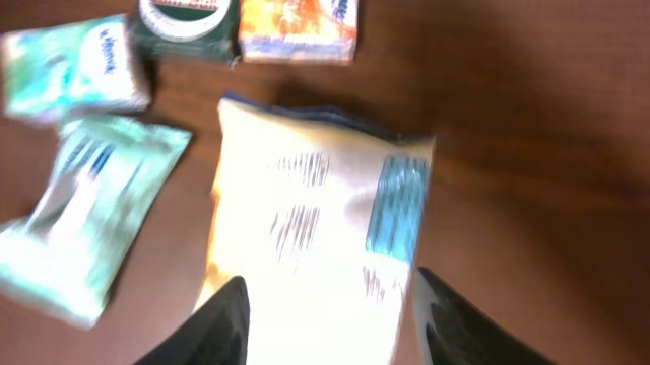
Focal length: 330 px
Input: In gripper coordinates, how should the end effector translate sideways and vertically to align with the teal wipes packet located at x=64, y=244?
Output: 13.9 centimeters to the left, then 3.3 centimeters down
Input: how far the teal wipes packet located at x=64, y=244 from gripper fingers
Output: 16.0 centimeters
